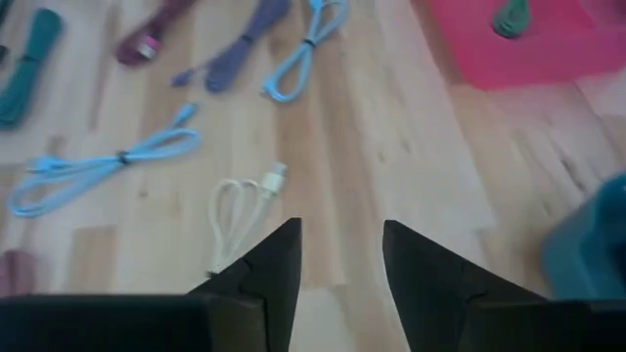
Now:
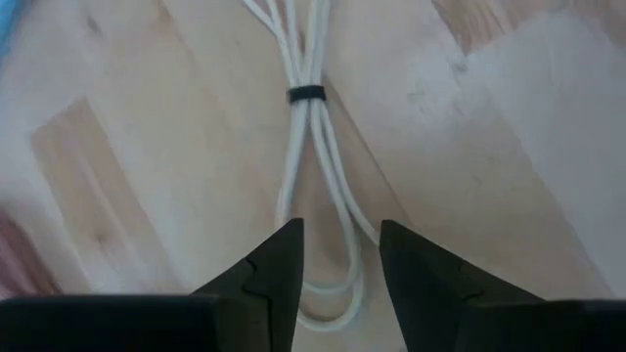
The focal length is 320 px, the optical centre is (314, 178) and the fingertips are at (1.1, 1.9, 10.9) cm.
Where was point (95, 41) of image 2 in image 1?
[138, 202]
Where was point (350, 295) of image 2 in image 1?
out of view
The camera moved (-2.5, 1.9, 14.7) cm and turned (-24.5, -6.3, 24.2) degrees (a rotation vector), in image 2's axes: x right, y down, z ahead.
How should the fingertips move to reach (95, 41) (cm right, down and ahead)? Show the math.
Match in image 1: (138, 202)
Lens distortion: small
Without the rotation = (138, 202) rotated by (24.5, 6.3, -24.2) degrees = (175, 130)
Parallax in y = 130 - 41 = 89 px
Pixels from centre = 130 - 178 = -48 px
Depth = (focal length * move down - pixels from centre * move ahead) / parallax = (320 * 1.9 - (-48) * 14.7) / 89 = (608 - (-705.6)) / 89 = 1313.6 / 89 = 14.8 cm
Right of the camera ~ -10.3 cm
Down from the camera ~ -6.4 cm
From the fingertips = (right, down, depth) - fingertips = (-10.3, -6.4, 14.8) - (1.1, 1.9, 10.9) = (-11.4, -8.3, 3.9) cm
Between the fingers? no
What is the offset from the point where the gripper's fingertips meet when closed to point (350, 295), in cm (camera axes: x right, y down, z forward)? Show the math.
Match in image 1: out of view, so can't triangulate
Depth ~ 11.9 cm
Right of the camera = (x - centre x) * depth / focal length = (350 - 314) * 11.9 / 320 = 1.3 cm
Down from the camera = (y - centre y) * depth / focal length = (295 - 178) * 11.9 / 320 = 4.4 cm
From the fingertips = (right, down, depth) - fingertips = (1.3, 4.4, 11.9) - (1.1, 1.9, 10.9) = (0.2, 2.5, 1.0) cm
Between the fingers? no
